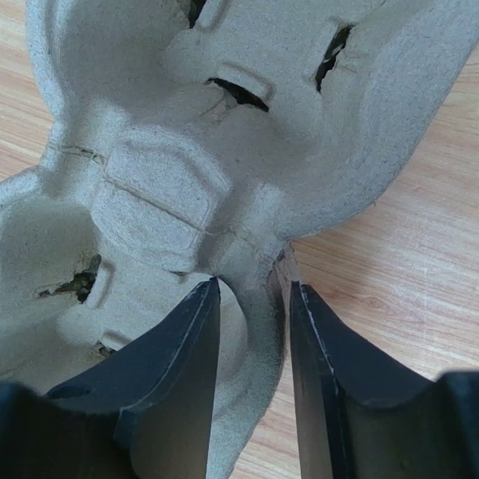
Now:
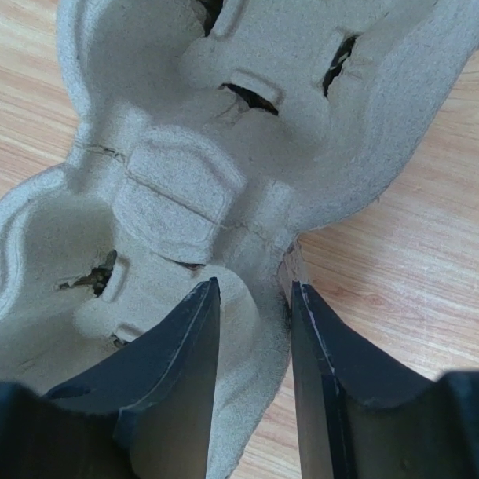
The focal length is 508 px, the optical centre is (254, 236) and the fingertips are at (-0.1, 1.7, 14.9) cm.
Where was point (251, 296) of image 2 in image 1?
[239, 306]
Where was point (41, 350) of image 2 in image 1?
[22, 360]
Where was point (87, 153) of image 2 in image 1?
[63, 155]
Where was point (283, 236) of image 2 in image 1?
[272, 244]
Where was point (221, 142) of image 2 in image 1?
[206, 142]
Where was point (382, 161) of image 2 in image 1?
[378, 163]
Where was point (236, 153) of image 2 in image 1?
[222, 154]
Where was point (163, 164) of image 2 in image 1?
[143, 167]
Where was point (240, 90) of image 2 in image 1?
[228, 85]
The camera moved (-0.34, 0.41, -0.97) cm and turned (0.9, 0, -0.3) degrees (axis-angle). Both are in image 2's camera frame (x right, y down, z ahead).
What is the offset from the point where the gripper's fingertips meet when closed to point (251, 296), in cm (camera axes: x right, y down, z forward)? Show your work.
Match in image 1: (239, 306)
Lens distortion: small
With the camera's turn undone = (239, 306) rotated by (-0.9, 0, 0.3) degrees = (239, 314)
Parallax in y = 314 − 296 = 18 px
Pixels from centre = 314 − 236 = 78 px
Depth = (focal length × move down − pixels from centre × move ahead) / parallax = (508 × 0.41 − 78 × (-0.97)) / 18 = (208.28 − (-75.66)) / 18 = 283.94 / 18 = 15.8 cm
Right of the camera = (x − centre x) × depth / focal length = (251 − 254) × 15.8 / 508 = -0.1 cm
Down from the camera = (y − centre y) × depth / focal length = (296 − 236) × 15.8 / 508 = 1.9 cm
Offset = (right, down, depth) − fingertips = (-0.1, 1.9, 15.8) − (-0.1, 1.7, 14.9) = (0.0, 0.2, 0.9) cm
Between the fingers? yes
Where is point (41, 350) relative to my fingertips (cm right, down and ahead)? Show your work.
Match in image 1: (22, 360)
Lens distortion: small
With the camera's turn undone = (22, 360) rotated by (-0.9, 0, 0.3) degrees = (20, 367)
Parallax in x = 20 − 41 = -21 px
Pixels from centre = 20 − 254 = -234 px
Depth = (focal length × move right − pixels from centre × move ahead) / parallax = (508 × (-0.34) − (-234) × (-0.97)) / (-21) = (-172.72 − 226.98) / (-21) = -399.7 / (-21) = 19.0 cm
Right of the camera = (x − centre x) × depth / focal length = (41 − 254) × 19.0 / 508 = -8.0 cm
Down from the camera = (y − centre y) × depth / focal length = (350 − 236) × 19.0 / 508 = 4.3 cm
Offset = (right, down, depth) − fingertips = (-8.0, 4.3, 19.0) − (-0.1, 1.7, 14.9) = (-7.9, 2.6, 4.1) cm
Between the fingers? no
